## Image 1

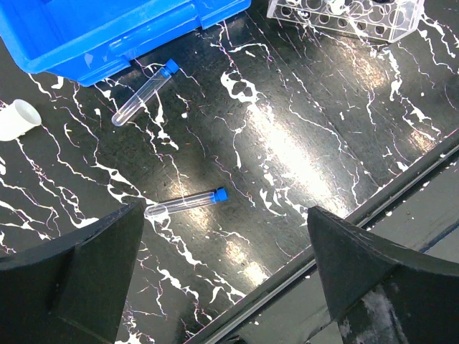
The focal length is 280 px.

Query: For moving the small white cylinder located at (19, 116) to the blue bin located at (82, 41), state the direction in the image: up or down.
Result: up
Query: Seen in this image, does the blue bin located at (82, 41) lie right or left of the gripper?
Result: left
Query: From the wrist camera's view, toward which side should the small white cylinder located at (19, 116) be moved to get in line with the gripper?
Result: right
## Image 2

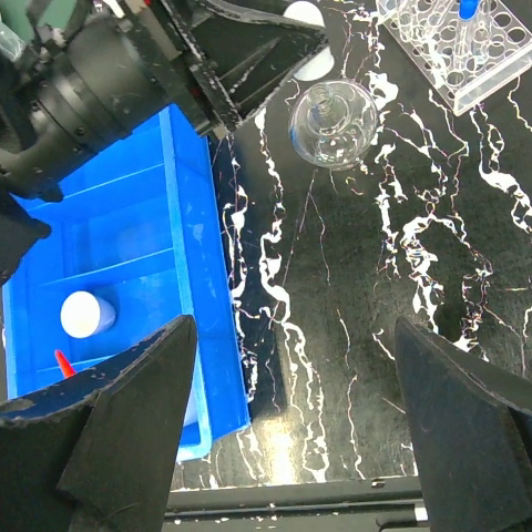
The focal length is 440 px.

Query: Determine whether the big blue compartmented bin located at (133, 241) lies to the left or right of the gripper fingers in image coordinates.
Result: left
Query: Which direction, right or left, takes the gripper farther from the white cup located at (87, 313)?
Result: right
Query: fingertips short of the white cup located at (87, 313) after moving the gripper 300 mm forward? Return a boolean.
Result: false
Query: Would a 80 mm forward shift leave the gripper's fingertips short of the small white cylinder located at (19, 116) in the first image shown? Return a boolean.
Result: true
